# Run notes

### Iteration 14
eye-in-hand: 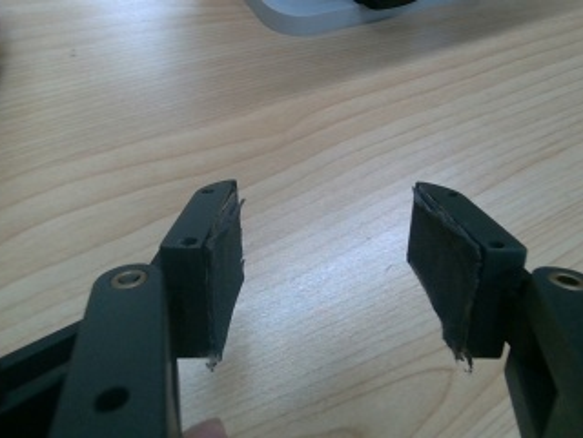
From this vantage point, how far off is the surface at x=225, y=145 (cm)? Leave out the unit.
17.9


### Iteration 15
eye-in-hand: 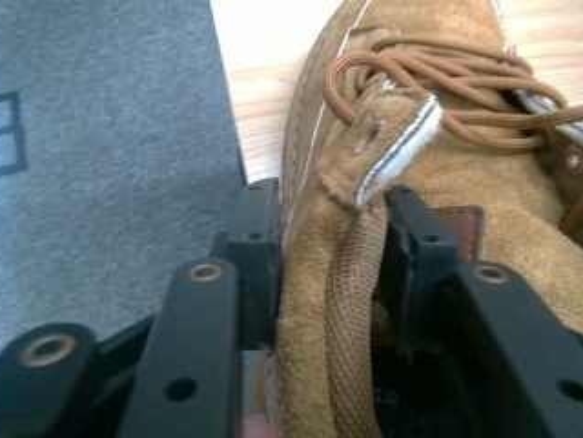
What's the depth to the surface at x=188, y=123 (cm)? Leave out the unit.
91.5

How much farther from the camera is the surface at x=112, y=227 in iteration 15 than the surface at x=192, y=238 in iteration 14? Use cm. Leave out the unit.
76.0


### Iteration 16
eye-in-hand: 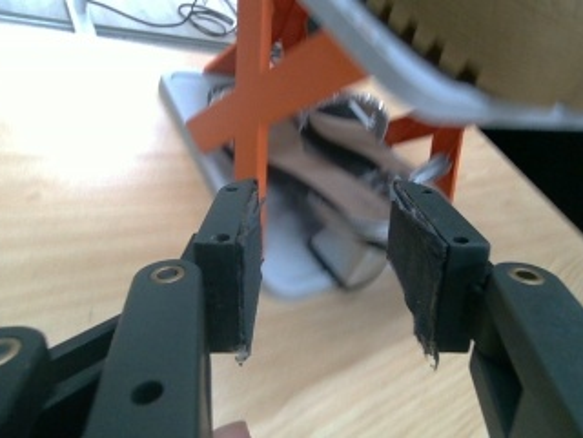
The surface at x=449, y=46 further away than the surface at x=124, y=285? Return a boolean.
False

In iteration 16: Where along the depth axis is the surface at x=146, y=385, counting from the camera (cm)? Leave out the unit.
5.2

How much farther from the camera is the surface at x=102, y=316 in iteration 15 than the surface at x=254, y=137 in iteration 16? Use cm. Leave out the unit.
54.0

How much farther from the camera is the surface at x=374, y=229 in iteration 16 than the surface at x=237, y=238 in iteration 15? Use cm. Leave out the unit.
15.1

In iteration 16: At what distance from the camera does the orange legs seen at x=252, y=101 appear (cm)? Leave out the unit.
25.2

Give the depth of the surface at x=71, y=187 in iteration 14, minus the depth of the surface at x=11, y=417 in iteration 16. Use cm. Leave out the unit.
11.1

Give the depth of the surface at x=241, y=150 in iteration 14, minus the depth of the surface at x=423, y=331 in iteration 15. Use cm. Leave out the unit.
9.5

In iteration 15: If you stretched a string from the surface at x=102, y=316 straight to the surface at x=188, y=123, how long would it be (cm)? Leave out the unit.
45.4

